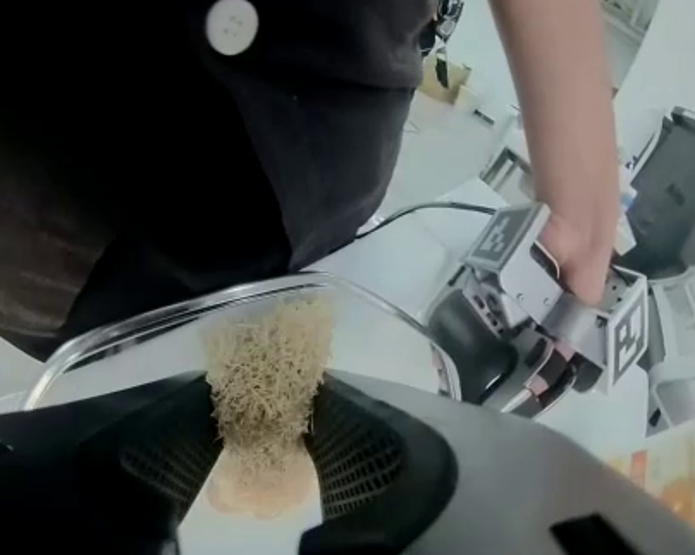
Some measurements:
point <305, 449> depth (cm):
10
which farther point <332, 432> or point <389, 284>:
point <389, 284>
distance between point <248, 351> and point <305, 449> (cm):
5
distance camera to point <270, 342> (cm):
8
depth at point <248, 351> (cm):
8
